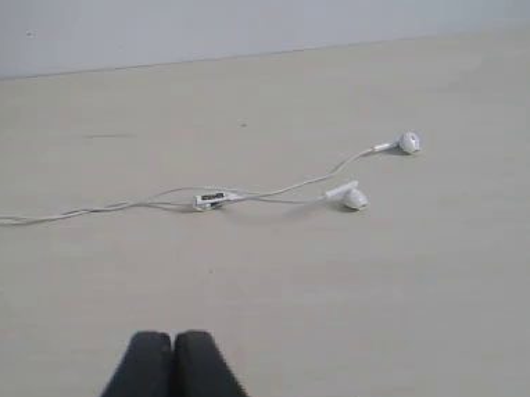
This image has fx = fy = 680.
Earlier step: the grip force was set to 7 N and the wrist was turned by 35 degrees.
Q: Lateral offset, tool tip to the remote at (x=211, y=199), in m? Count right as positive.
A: 0.033
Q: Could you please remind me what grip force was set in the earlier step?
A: 7 N
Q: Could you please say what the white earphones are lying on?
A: On a flat, pale surface
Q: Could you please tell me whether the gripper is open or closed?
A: Closed, or nearly so
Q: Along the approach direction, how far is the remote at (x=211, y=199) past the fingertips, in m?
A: 0.348
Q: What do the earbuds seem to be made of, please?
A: The earbuds seem to be made of plastic.
